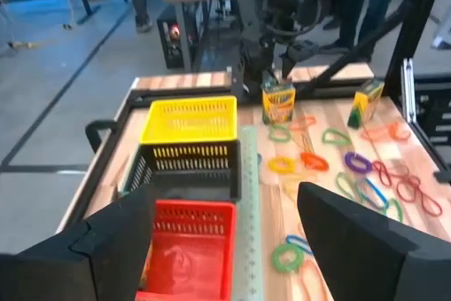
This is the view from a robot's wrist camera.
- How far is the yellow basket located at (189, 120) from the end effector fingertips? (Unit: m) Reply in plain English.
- The yellow basket located at (189, 120) lies roughly 0.433 metres from the fingertips.
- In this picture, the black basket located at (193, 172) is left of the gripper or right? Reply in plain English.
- For alignment with the black basket located at (193, 172), the direction of travel is left.
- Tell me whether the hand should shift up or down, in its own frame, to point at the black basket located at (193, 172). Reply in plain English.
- For pointing at the black basket located at (193, 172), the required vertical shift in the gripper's own frame is down.
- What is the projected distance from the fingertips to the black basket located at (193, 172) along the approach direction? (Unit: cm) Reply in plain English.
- To be level with the black basket located at (193, 172), the gripper must still advance 32.7 centimetres.
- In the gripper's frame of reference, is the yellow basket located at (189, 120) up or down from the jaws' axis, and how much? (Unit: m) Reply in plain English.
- The up/down offset of the yellow basket located at (189, 120) from the tool axis, in the gripper's frame, is 0.086 metres down.
